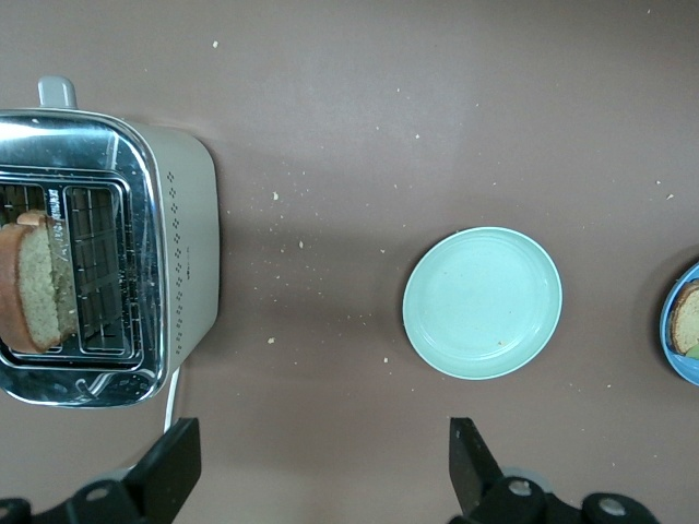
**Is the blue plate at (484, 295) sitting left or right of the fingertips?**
Right

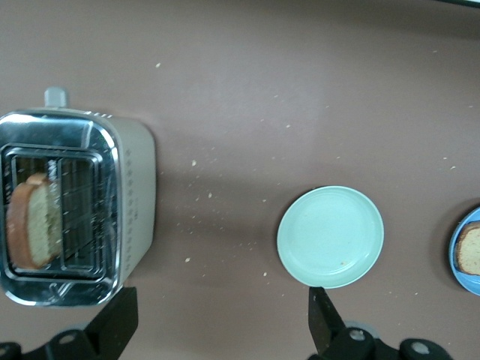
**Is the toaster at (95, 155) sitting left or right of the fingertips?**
Left

